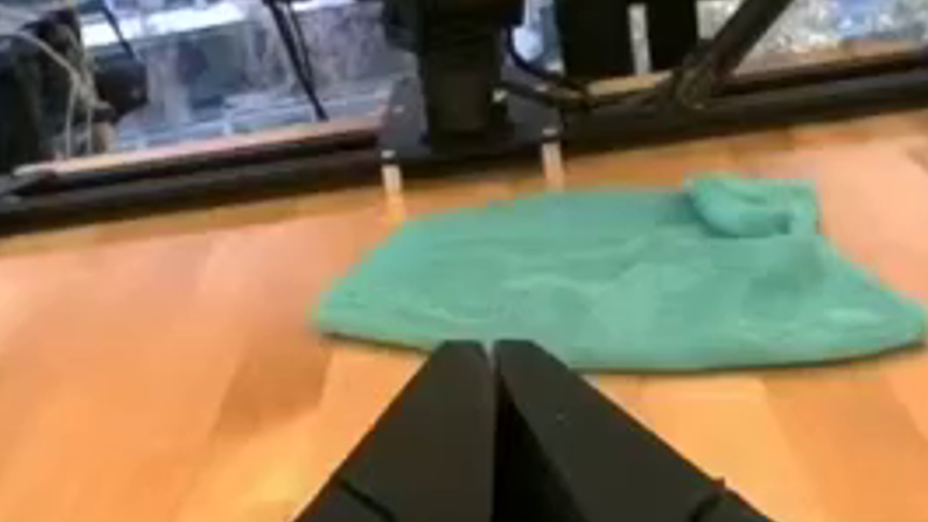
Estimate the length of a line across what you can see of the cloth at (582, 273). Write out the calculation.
True span ~ 25.1 cm
Edge pixels: (351, 273), (859, 273)
Apparent span = 859 - 351 = 508 px
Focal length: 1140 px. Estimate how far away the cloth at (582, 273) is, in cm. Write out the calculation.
Distance from the camera = focal length * true span / apparent span = 1140 * 25.1 / 508 = 56.3 cm
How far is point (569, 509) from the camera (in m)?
0.074
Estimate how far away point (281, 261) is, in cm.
68.4
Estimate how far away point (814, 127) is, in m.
0.760
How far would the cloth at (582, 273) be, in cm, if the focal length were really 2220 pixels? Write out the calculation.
Distance from the camera = focal length * true span / apparent span = 2220 * 25.1 / 508 = 109.7 cm
